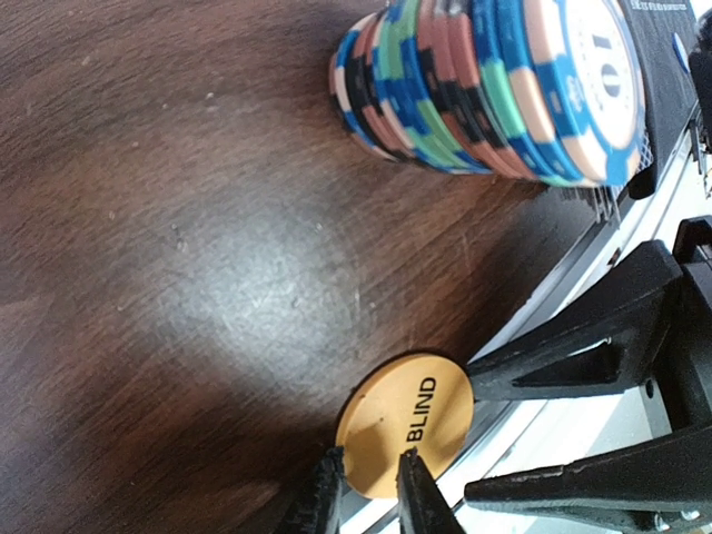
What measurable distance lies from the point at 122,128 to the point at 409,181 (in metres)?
0.07

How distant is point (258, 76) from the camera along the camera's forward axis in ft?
0.23

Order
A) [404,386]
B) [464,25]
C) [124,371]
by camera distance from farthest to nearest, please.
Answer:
[404,386]
[124,371]
[464,25]

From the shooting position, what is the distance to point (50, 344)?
0.177ft

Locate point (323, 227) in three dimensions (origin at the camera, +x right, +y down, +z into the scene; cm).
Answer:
(-1.0, -1.1, 8.3)

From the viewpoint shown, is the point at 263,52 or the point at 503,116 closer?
the point at 503,116

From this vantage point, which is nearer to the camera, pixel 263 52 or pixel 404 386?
pixel 263 52

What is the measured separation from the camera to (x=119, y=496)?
6.3 centimetres

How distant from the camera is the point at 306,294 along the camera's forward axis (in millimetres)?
83

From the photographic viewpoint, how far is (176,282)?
6.7 cm

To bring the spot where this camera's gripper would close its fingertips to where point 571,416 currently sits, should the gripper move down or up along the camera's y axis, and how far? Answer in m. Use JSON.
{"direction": "down", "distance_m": 0.023}

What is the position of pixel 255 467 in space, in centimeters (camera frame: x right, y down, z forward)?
(-2.8, 4.7, 8.2)

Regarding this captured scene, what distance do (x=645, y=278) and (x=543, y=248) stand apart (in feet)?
0.16

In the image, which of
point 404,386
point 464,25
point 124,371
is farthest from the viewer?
point 404,386

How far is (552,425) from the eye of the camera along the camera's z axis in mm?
161

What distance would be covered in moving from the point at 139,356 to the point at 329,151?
2.37 inches

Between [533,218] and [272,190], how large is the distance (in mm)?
97

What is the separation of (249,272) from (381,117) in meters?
0.04

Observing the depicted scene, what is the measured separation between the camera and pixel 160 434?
0.07m

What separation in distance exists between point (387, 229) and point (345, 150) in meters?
0.02

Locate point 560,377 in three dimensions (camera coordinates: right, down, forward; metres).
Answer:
(0.070, 0.036, 0.120)

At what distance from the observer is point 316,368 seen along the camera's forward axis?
8.7 cm

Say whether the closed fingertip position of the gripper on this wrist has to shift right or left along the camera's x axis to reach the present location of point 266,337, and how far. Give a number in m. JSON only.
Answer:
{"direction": "left", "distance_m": 0.023}

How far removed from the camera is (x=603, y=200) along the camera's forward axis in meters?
0.11

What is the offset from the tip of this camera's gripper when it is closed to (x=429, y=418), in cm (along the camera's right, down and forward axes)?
(1.8, -1.0, 1.2)

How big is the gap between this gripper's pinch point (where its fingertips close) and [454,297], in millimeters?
55
